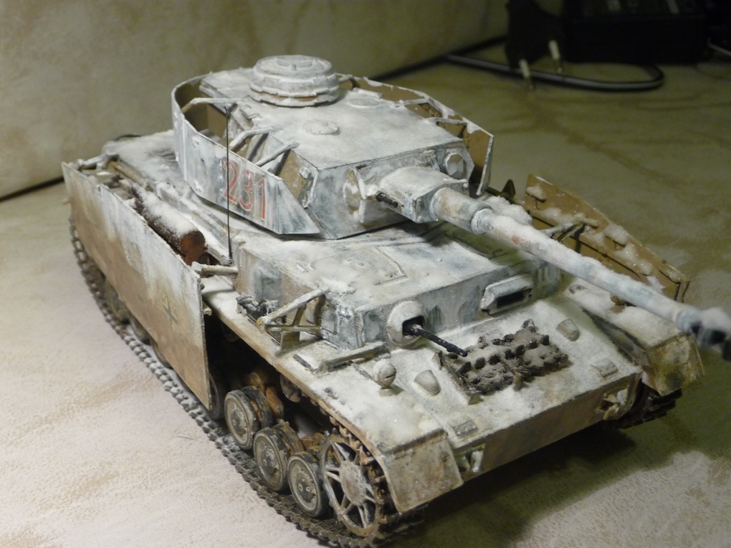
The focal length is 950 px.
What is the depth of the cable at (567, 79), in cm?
51.6
